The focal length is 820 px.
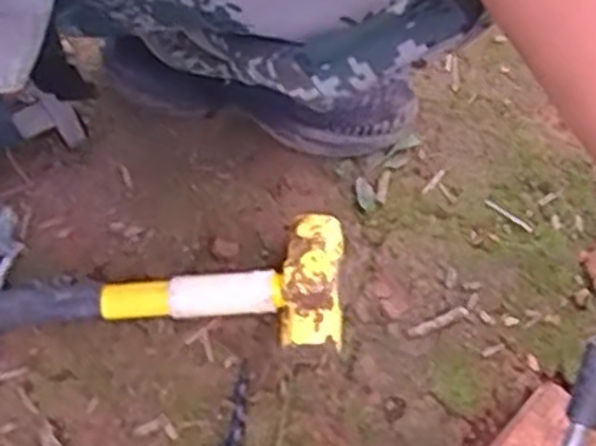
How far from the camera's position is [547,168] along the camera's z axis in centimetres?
70.7

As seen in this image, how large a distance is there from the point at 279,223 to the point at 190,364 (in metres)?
0.132

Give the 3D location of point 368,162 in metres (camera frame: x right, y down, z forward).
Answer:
(0.063, -0.054, 0.727)

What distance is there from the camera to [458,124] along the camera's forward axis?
2.408 ft

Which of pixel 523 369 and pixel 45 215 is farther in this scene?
pixel 45 215

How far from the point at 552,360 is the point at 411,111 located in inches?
9.29

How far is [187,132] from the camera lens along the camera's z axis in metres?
0.767

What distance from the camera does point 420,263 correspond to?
679 millimetres

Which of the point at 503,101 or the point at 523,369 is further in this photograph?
the point at 503,101

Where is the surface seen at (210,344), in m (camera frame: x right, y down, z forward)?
(-0.066, 0.094, 0.692)

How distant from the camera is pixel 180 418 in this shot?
0.674 meters

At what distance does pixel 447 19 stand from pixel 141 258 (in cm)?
44.8

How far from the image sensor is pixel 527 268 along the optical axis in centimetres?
66.8

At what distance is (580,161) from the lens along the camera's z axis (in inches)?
27.63

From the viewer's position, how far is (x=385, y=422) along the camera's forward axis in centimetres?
63.0

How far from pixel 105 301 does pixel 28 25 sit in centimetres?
31.3

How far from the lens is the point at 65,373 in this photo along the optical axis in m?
0.692

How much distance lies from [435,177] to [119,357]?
0.295 meters

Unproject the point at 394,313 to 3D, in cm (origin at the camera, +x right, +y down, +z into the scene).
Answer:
(7.8, 7.1, 66.2)

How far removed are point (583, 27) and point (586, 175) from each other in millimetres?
469
